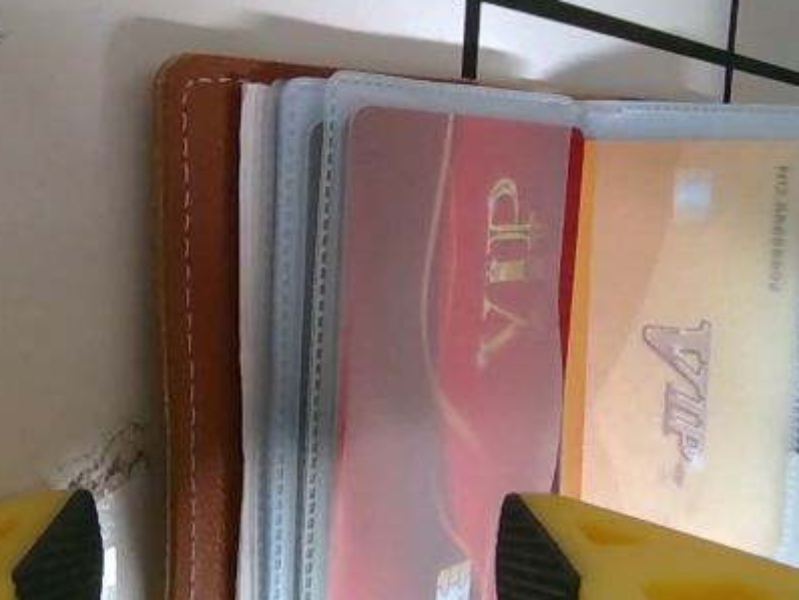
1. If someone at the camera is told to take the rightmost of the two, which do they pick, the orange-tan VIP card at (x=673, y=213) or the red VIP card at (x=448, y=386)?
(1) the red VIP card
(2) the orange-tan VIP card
2
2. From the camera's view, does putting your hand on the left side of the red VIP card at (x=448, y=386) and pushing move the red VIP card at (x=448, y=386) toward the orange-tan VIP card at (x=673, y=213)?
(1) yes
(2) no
1
